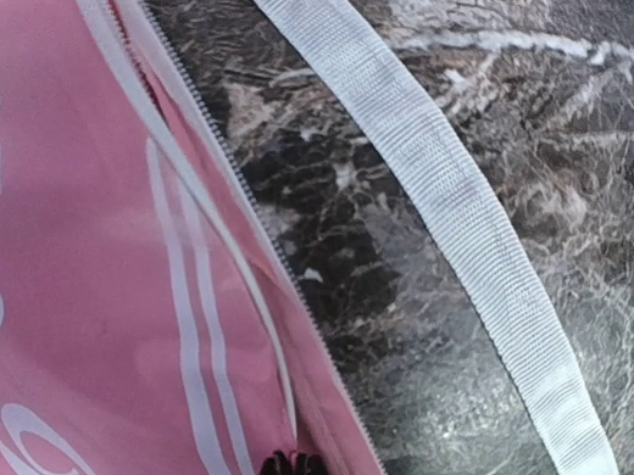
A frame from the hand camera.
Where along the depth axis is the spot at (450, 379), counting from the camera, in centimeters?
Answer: Looks like 10.0 cm.
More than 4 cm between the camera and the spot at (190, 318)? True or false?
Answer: True.
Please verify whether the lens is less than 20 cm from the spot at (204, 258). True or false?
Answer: True.
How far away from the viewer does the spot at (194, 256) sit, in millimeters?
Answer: 91 mm, roughly.
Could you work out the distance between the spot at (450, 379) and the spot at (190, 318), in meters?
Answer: 0.067 m
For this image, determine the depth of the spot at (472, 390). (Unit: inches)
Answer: About 3.9 in.
